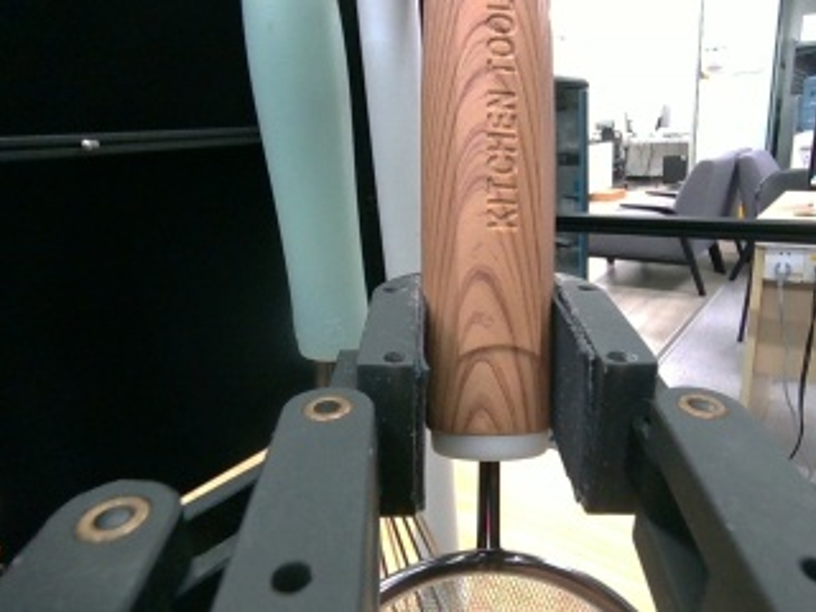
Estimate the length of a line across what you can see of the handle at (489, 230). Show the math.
Actual span ~ 2.3 cm
Endpoints: (422, 230), (554, 230)
Apparent span = 554 - 422 = 132 px
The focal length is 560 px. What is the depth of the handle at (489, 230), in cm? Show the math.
Distance from the camera = focal length * actual span / apparent span = 560 * 2.3 / 132 = 9.8 cm
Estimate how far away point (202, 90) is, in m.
1.170
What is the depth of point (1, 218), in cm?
92.7
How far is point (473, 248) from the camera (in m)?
0.094
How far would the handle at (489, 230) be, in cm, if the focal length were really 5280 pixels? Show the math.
Distance from the camera = focal length * actual span / apparent span = 5280 * 2.3 / 132 = 92.0 cm
